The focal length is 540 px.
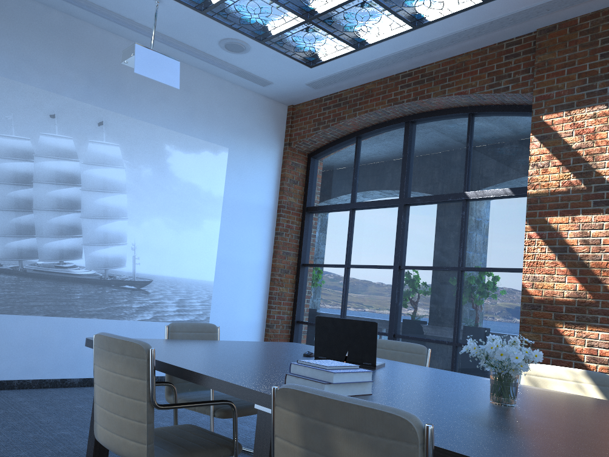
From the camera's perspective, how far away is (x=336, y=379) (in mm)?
2059

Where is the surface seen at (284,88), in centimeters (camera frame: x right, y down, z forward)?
(-27, -189, 739)

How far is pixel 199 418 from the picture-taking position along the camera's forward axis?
4913 millimetres

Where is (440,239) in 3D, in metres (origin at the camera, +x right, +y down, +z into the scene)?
(1.59, 0.13, 6.27)

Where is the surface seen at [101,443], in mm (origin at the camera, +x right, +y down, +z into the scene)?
(-1008, 1066, 2628)

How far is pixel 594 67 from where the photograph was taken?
4833 millimetres

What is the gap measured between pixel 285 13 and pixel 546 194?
308 centimetres

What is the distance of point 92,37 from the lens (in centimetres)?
609

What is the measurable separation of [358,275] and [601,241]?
10.4ft

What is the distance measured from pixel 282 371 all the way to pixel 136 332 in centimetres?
411

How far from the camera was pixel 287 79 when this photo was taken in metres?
7.08

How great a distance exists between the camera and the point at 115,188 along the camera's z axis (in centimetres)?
620

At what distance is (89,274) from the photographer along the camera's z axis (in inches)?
234

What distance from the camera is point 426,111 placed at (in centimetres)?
662

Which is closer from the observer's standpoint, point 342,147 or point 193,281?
point 193,281

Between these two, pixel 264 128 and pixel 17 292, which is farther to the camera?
pixel 264 128

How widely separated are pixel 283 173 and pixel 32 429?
479 centimetres

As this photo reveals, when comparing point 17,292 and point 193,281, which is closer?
point 17,292

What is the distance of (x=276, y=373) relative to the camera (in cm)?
259

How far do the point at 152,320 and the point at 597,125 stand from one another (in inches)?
201

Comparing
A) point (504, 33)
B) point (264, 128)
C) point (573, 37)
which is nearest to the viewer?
point (573, 37)

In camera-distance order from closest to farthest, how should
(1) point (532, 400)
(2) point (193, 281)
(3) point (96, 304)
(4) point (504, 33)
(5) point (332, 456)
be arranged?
(5) point (332, 456) < (1) point (532, 400) < (4) point (504, 33) < (3) point (96, 304) < (2) point (193, 281)

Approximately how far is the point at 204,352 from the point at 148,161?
12.6 ft
